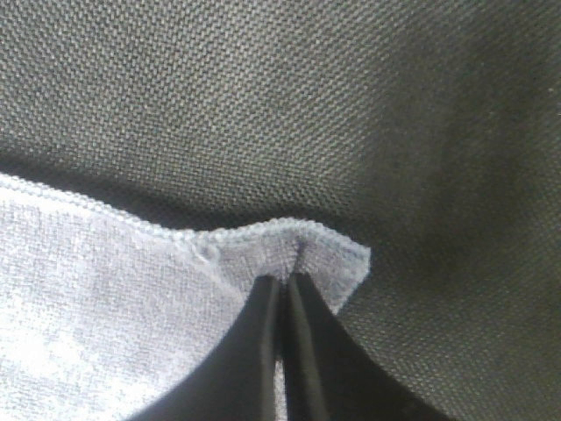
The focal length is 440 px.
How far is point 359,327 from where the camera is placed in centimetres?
13.3

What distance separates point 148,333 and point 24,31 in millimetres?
90

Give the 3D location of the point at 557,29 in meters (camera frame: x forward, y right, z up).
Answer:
(0.118, 0.074, 0.044)

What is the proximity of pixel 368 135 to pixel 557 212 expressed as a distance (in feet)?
0.194

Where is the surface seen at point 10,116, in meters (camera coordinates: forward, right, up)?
(0.120, -0.074, 0.021)

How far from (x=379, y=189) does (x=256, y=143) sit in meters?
0.037

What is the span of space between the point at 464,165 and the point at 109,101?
0.100m

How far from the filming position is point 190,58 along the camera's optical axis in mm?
118

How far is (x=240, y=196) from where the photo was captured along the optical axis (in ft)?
0.409

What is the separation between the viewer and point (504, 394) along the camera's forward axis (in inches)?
5.41

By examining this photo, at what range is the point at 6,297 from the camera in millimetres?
128

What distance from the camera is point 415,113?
122 millimetres

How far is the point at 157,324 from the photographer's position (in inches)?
5.15

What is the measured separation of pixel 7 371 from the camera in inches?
5.22

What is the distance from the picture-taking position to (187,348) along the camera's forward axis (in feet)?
0.435

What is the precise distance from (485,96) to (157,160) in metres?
0.092

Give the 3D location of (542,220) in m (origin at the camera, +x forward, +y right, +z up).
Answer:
(0.127, 0.075, -0.007)

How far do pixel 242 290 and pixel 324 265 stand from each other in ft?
0.081
